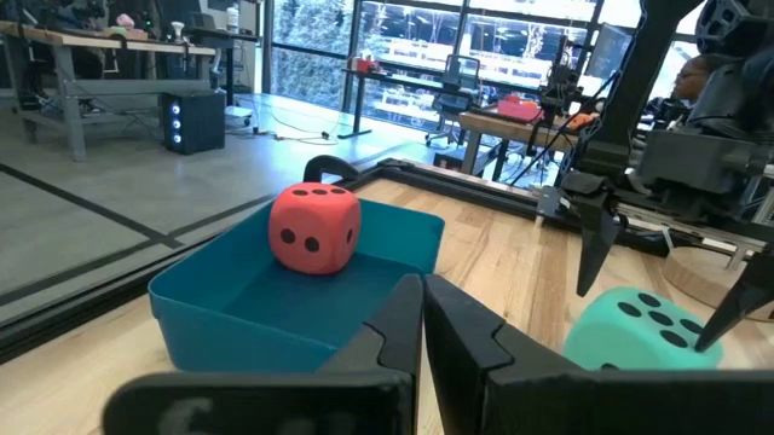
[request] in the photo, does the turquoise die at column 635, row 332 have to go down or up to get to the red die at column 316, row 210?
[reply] up
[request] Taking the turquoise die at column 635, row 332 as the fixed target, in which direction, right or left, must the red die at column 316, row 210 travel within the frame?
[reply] right
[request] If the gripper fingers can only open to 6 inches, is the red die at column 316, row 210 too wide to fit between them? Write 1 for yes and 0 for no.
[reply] 0
